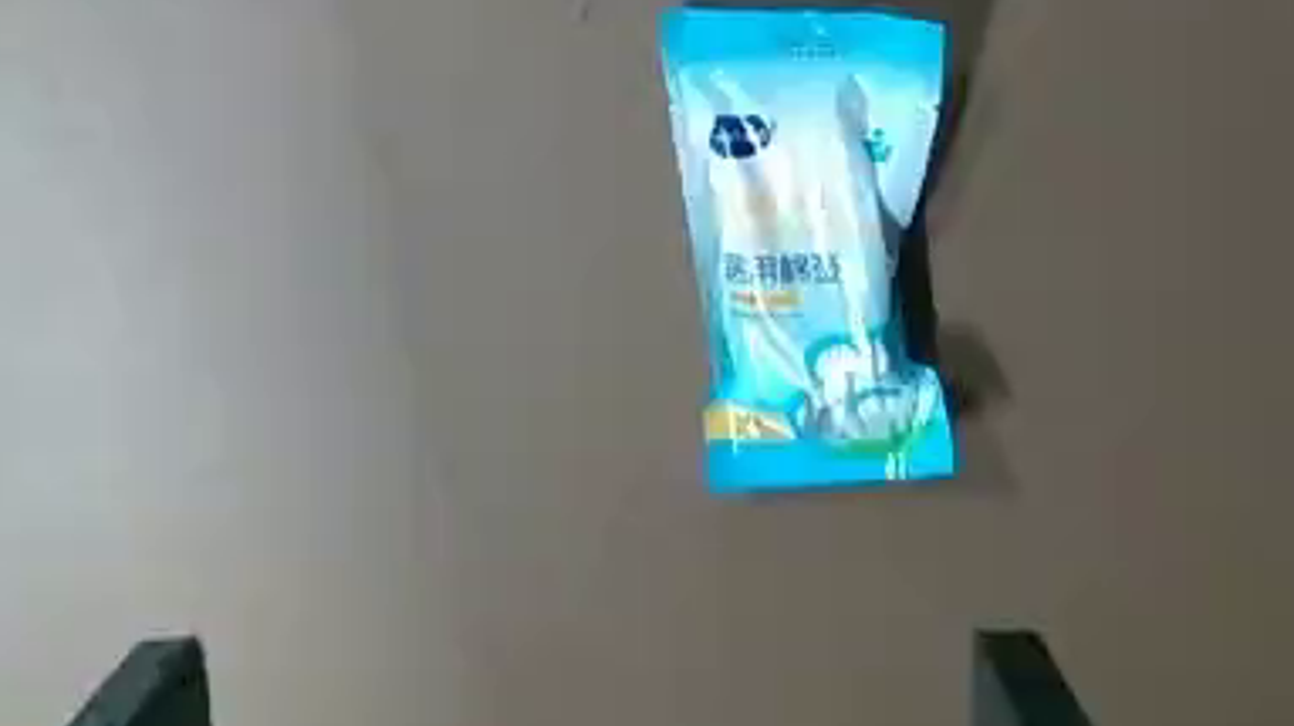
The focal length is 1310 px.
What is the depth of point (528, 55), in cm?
44.8
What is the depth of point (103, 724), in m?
0.119
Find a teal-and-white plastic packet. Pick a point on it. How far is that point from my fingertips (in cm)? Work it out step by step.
Where the fingertips would meet: at (601, 646), depth ≈ 15.6 cm
Teal-and-white plastic packet: at (799, 113), depth ≈ 43.8 cm
Ahead = object depth - fingertip depth = 43.8 - 15.6 = 28.2 cm
Right of the fingertips ≈ 5.1 cm
Down from the fingertips ≈ -8.0 cm
Straight-line distance = √(ahead² + right² + down²) = √(28.2² + 5.1² + (-8.0)²) = 29.8 cm
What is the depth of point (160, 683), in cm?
12.7
